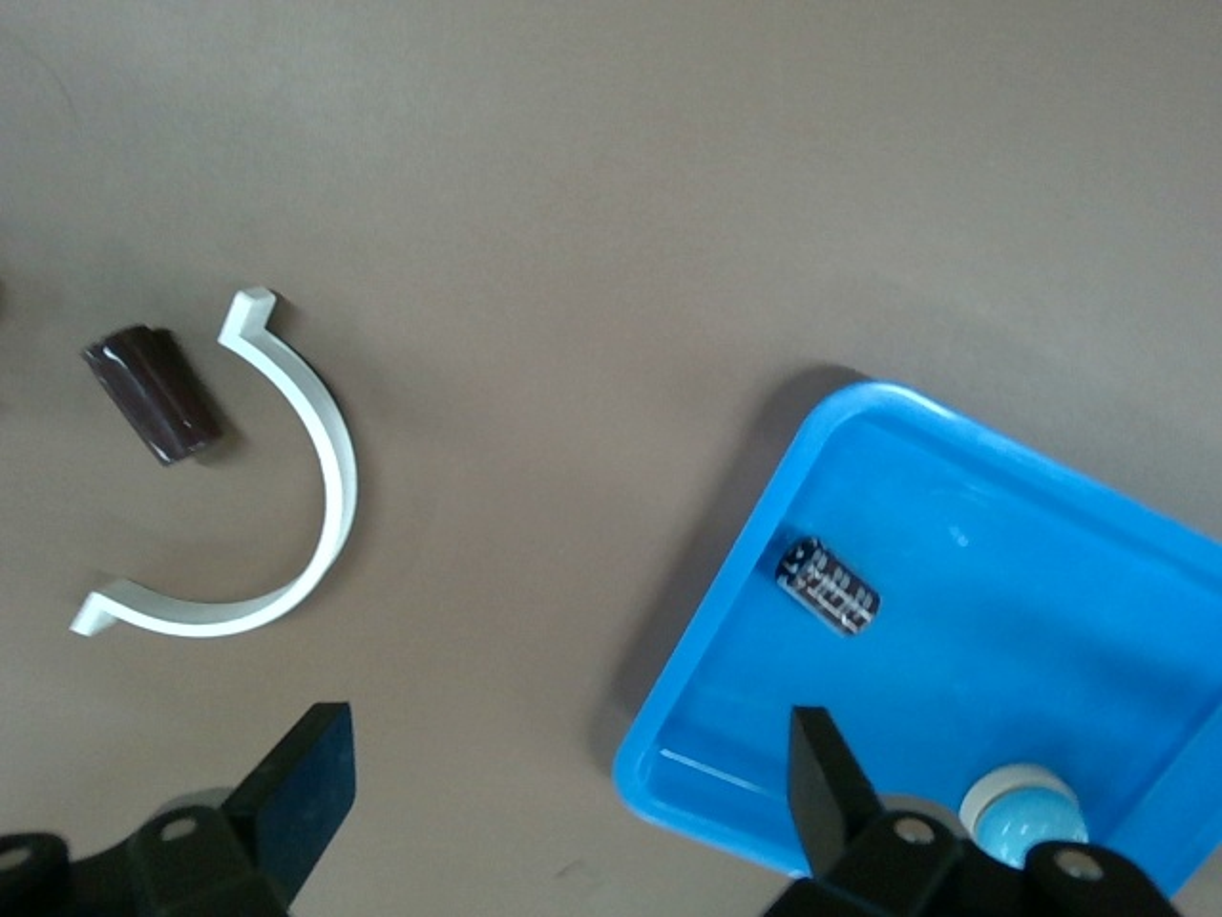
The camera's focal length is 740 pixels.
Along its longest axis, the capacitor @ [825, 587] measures 2.0in.
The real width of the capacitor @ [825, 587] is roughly 1.1in.
